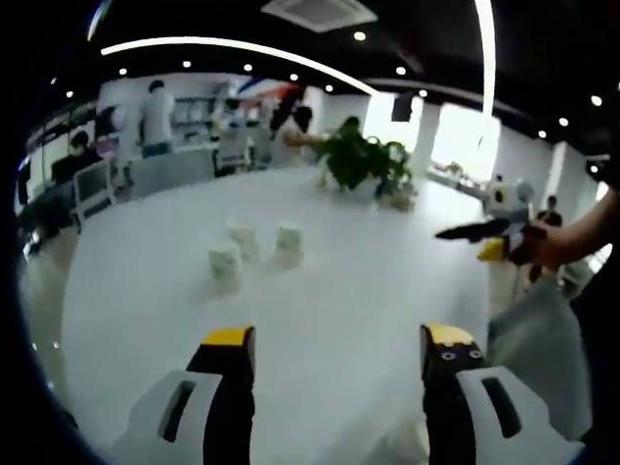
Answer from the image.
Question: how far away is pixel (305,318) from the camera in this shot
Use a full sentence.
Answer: Pixel (305,318) appears at a camera distance of 307mm.

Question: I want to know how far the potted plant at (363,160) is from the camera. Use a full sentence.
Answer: Looking through the camera, the potted plant at (363,160) is about 711mm away.

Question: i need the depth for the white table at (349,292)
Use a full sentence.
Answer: From the viewpoint of this photo, the white table at (349,292) is 367mm away.

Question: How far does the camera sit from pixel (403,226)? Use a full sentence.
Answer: Along the camera's viewing axis, pixel (403,226) is 668mm out.

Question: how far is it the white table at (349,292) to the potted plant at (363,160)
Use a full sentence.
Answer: The potted plant at (363,160) lies at a distance from the white table at (349,292) of about 519mm.

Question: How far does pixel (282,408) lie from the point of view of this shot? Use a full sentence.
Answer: The image puts pixel (282,408) at a depth of 175mm.

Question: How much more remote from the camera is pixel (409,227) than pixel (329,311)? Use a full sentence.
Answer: Pixel (409,227) is more remote from the camera than pixel (329,311) by 342mm.

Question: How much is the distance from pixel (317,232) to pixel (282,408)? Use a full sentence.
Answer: The real-world distance between pixel (317,232) and pixel (282,408) is approximately 440mm.

